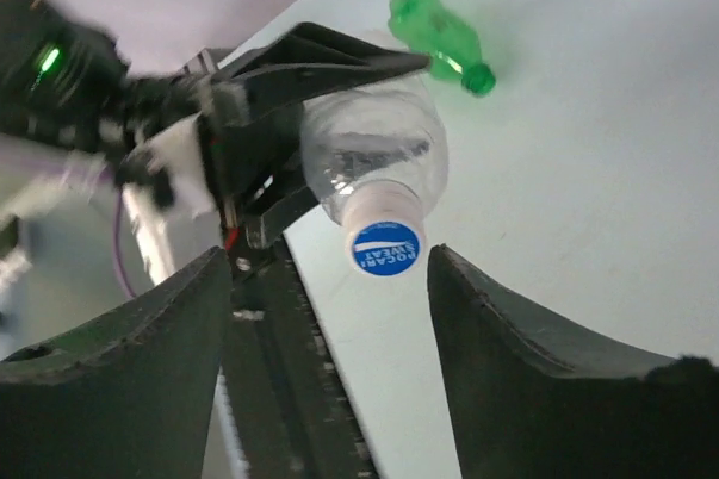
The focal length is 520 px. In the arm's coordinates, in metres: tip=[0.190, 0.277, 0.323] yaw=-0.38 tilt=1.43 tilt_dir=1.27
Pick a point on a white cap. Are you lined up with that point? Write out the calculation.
White cap: pixel (383, 210)
Where the gripper would land, going straight down: (525, 398)
Offset right in the image ≈ 0.006 m, ignoring height (the point only appears left of the landing spot because of the viewpoint)
Offset up in the image ≈ 0.027 m
Image right, in the arm's axes = (cos(yaw), sin(yaw)) = (cos(-0.38), sin(-0.38)) = (0.929, -0.371)
Image up, in the arm's axes = (-sin(yaw), cos(yaw)) = (0.371, 0.929)
Move = offset right · image right + offset up · image up = 0.006 · (0.929, -0.371) + 0.027 · (0.371, 0.929) = (0.016, 0.023) m
New position = tip + move = (0.190, 0.277) + (0.016, 0.023) = (0.206, 0.300) m
Distance to move = √(0.016² + 0.023²) = 0.028 m
Lined up (within 0.02 m)? 0.028 ≥ 0.02, so no
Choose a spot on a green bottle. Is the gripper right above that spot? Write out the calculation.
Green bottle: pixel (435, 32)
Where the gripper would land, going straight down: (525, 398)
Offset right in the image ≈ -0.013 m
Offset up in the image ≈ 0.334 m
Image right, in the arm's axes = (cos(yaw), sin(yaw)) = (cos(-0.38), sin(-0.38)) = (0.929, -0.371)
Image up, in the arm's axes = (-sin(yaw), cos(yaw)) = (0.371, 0.929)
Move = offset right · image right + offset up · image up = -0.013 · (0.929, -0.371) + 0.334 · (0.371, 0.929) = (0.112, 0.315) m
New position = tip + move = (0.190, 0.277) + (0.112, 0.315) = (0.302, 0.592) m
Distance to move = √(0.112² + 0.315²) = 0.334 m
Lined up (within 0.02 m)? 0.334 ≥ 0.02, so no
